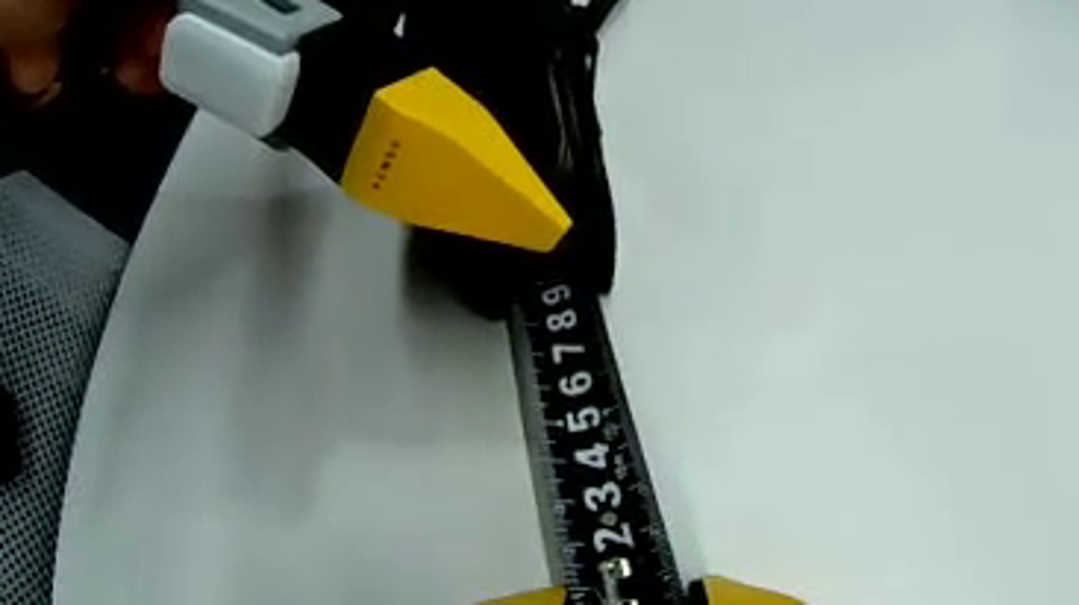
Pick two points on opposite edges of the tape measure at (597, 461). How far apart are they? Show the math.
Physical size ≈ 2.3 cm
Opposite edges: (536, 480), (640, 449)
Size in the image = sqrt((640 - 536)^2 + (480 - 449)^2) = 109 px
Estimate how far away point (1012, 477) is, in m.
0.137
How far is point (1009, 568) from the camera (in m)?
0.122
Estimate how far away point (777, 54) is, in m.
0.267
